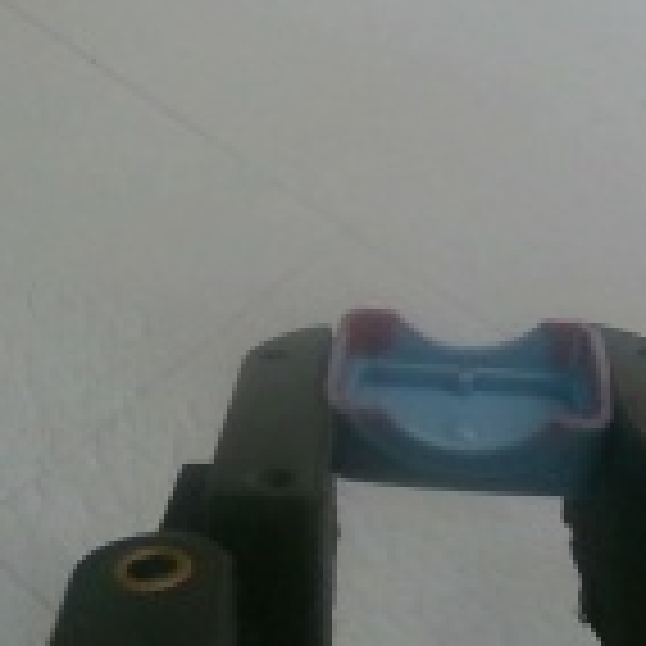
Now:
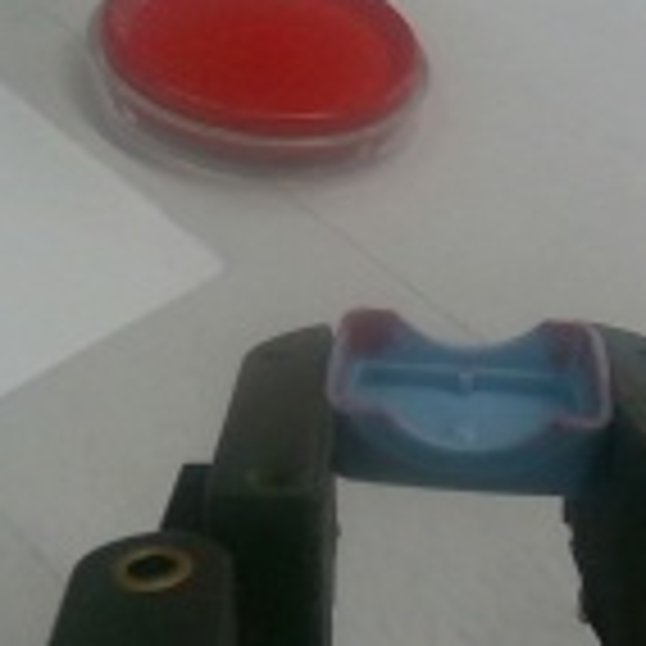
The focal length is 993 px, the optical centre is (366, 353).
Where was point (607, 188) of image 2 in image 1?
out of view
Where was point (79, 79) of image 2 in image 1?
out of view
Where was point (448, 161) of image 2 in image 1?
out of view
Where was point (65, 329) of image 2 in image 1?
out of view
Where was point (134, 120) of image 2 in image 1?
out of view
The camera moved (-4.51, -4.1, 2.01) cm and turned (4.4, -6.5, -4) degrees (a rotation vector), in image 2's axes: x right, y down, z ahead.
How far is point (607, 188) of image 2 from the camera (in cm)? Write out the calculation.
In image 1: out of view, so can't triangulate
Estimated depth ≈ 23.9 cm
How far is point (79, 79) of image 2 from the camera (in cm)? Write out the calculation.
In image 1: out of view, so can't triangulate
Estimated depth ≈ 23.3 cm
